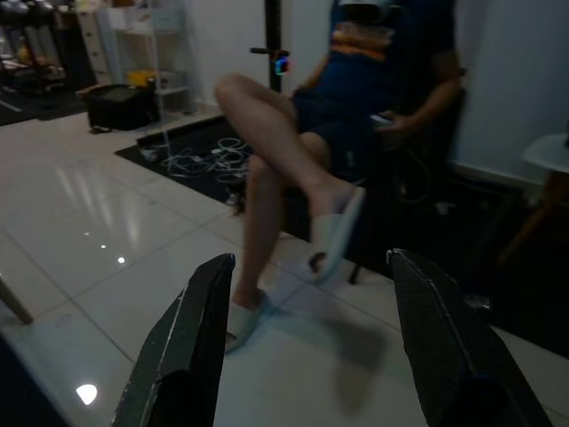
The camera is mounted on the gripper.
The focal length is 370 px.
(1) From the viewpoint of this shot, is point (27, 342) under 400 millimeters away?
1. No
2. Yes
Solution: 1
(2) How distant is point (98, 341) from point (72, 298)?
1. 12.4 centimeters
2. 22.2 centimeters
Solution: 2
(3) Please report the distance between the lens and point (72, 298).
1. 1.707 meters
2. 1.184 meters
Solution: 2
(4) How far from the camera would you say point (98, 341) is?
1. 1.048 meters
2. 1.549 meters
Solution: 1
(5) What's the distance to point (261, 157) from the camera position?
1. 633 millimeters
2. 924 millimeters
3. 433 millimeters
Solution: 2
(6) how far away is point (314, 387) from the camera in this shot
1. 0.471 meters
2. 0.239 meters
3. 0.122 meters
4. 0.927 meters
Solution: 4
